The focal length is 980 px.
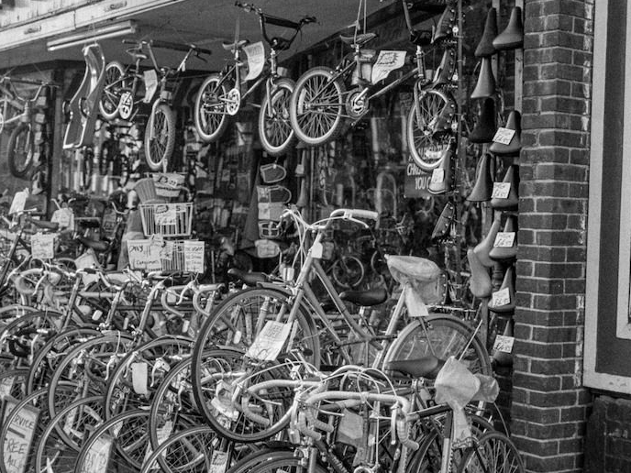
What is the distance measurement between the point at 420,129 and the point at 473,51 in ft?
2.34

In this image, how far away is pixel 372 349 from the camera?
228 inches

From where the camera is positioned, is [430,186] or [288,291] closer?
[288,291]

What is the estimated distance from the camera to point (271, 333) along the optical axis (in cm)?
517

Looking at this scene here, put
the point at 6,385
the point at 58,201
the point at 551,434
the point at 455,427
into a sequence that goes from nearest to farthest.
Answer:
1. the point at 455,427
2. the point at 551,434
3. the point at 6,385
4. the point at 58,201

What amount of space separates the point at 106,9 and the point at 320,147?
253cm

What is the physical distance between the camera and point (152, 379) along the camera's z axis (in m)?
5.98

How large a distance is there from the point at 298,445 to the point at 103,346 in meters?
2.61

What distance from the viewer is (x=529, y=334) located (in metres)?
5.50

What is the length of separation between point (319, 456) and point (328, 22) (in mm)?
5805

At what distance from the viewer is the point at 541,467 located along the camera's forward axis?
542 cm

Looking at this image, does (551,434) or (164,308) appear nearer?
(551,434)

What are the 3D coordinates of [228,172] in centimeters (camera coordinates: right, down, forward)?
(-103, -76, 1158)

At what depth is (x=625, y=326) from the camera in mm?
5452

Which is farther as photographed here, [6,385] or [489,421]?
[6,385]

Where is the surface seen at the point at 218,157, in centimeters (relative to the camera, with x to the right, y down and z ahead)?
(-116, -96, 1176)

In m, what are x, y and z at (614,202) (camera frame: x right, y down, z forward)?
(1.69, -0.19, 5.52)

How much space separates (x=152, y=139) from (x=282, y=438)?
5.40 m

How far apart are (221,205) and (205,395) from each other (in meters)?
6.45

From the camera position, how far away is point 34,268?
8523 mm

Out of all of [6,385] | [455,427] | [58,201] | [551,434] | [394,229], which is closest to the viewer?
[455,427]

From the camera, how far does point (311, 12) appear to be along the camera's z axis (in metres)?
8.90

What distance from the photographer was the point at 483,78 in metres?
6.19
